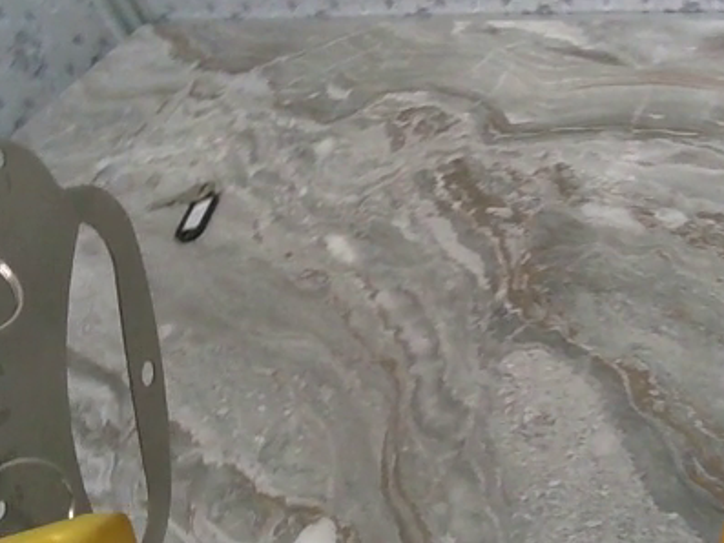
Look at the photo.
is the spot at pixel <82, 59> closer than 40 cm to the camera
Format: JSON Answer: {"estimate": false}
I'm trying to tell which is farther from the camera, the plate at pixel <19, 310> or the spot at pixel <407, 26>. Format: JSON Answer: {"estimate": "spot at pixel <407, 26>"}
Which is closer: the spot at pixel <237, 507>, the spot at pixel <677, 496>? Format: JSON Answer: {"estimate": "spot at pixel <677, 496>"}
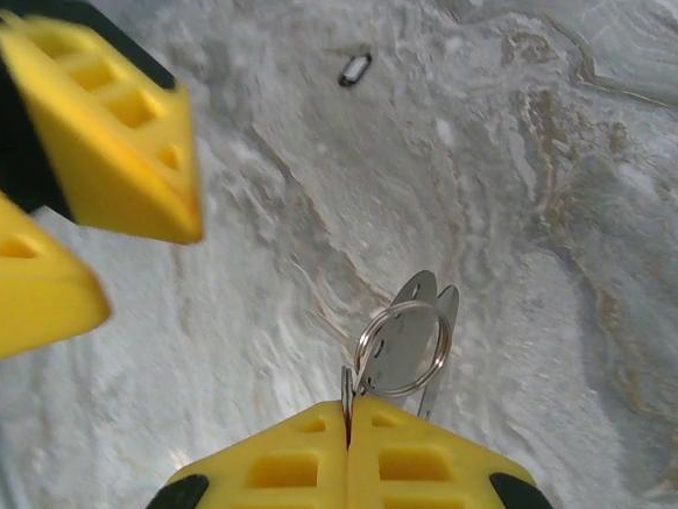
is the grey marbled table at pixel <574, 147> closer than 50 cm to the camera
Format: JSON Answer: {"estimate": true}
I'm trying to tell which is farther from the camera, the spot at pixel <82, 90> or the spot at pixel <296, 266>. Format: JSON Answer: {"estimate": "spot at pixel <296, 266>"}
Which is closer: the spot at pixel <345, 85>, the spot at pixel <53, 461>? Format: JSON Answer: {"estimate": "spot at pixel <53, 461>"}
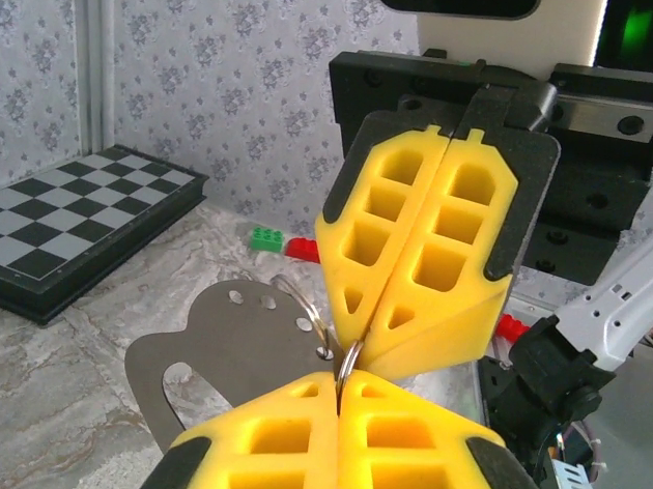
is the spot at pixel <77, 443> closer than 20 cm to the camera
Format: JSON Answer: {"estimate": false}
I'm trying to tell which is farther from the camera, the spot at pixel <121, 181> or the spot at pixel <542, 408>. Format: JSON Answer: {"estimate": "spot at pixel <121, 181>"}
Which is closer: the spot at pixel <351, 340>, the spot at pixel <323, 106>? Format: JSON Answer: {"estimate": "spot at pixel <351, 340>"}
